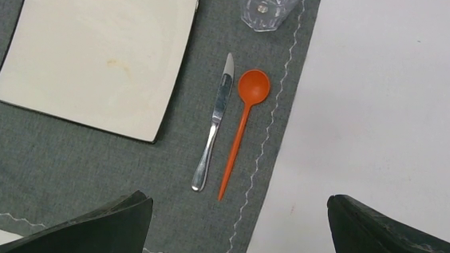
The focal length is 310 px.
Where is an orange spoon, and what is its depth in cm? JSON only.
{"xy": [254, 82], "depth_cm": 40.9}
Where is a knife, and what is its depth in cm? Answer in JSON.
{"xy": [226, 80], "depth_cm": 41.7}
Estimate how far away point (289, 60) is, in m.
0.424
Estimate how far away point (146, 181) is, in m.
0.409
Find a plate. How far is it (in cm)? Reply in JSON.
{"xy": [94, 57], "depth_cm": 39.9}
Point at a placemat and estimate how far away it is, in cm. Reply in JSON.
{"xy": [58, 168], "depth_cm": 40.3}
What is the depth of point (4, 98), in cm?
38.0
